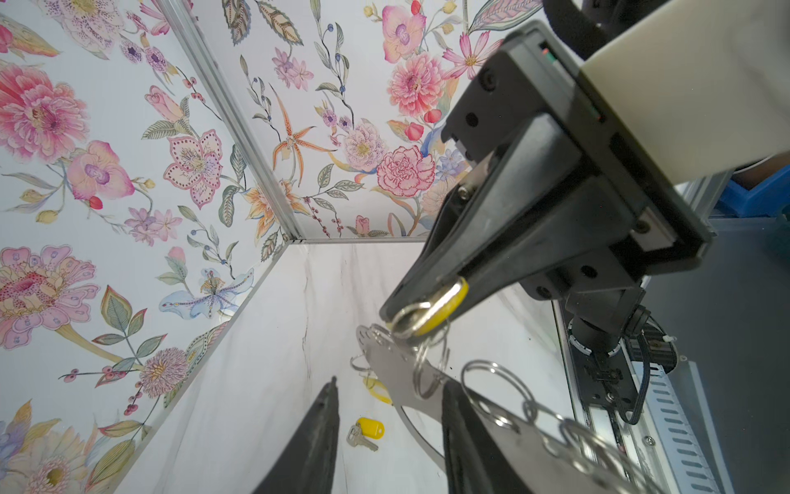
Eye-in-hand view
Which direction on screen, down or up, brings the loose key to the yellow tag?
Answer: up
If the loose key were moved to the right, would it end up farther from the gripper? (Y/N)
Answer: N
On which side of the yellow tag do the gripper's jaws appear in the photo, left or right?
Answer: left
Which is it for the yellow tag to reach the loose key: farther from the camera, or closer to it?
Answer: farther
